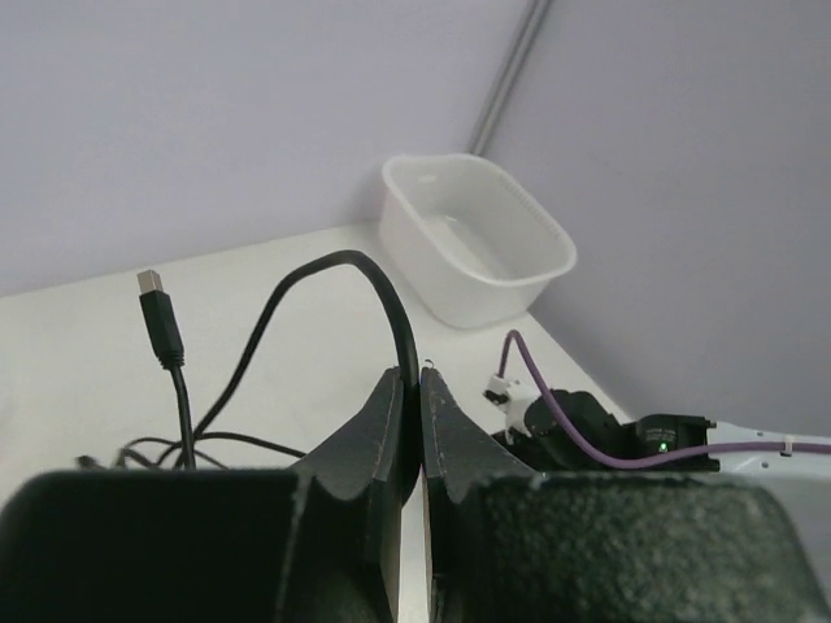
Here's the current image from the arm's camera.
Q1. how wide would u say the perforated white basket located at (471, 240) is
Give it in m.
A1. 0.370 metres

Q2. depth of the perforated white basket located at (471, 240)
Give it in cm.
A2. 109.4 centimetres

